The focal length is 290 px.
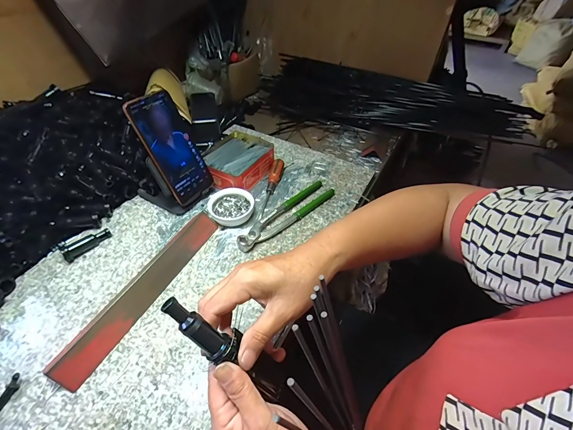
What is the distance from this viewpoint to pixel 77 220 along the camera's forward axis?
18.10 inches

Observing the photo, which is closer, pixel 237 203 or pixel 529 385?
pixel 529 385

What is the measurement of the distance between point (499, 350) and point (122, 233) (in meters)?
0.496

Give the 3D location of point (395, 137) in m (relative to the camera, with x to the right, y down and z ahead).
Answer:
(0.265, -0.188, 0.709)

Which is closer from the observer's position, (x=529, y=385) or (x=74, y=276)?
(x=529, y=385)

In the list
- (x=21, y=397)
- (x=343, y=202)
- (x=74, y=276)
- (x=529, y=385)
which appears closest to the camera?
(x=529, y=385)

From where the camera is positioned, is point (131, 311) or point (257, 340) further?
point (131, 311)

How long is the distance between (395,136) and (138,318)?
2.130 feet

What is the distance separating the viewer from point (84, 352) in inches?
12.76

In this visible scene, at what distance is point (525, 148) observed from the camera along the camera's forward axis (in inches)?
74.54

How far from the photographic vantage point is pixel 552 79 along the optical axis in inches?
81.29

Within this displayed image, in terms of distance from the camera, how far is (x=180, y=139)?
47.0 centimetres

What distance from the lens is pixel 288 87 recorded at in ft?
2.776

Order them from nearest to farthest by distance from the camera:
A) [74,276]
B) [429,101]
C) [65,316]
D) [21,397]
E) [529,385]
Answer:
[529,385] < [21,397] < [65,316] < [74,276] < [429,101]

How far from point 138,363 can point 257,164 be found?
355mm

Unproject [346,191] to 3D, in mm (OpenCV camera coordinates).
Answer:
(112, -43, 545)

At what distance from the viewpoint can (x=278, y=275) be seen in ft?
0.824

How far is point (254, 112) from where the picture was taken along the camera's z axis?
832 mm

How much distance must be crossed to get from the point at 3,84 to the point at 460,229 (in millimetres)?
754

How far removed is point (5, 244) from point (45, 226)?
2.40 inches

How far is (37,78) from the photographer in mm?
556

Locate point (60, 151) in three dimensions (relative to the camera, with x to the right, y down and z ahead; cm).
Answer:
(-38.9, -11.0, 50.3)

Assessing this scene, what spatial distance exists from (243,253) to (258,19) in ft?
2.677
